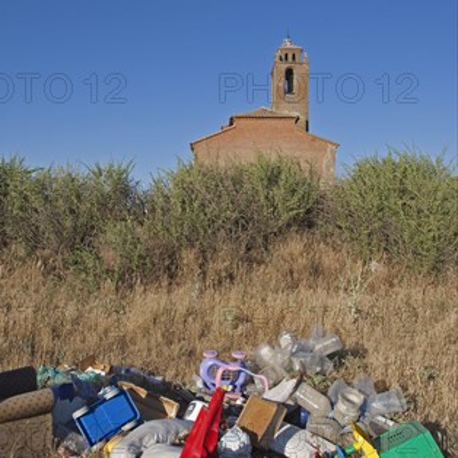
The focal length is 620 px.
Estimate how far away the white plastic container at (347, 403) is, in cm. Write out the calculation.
Opposite edges: (355, 388), (342, 426)
True span ≈ 28.3 cm
Span in the image = sqrt((355 - 342)^2 + (426 - 388)^2) = 40 px
Distance = focal length * true span / span in the image = 620 * 28.3 / 40 = 438.6 cm
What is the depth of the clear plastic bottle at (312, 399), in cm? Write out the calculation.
Opposite edges: (296, 389), (330, 413)
True span ≈ 30.8 cm
Span in the image = sqrt((330 - 296)^2 + (413 - 389)^2) = 42 px
Distance = focal length * true span / span in the image = 620 * 30.8 / 42 = 454.7 cm
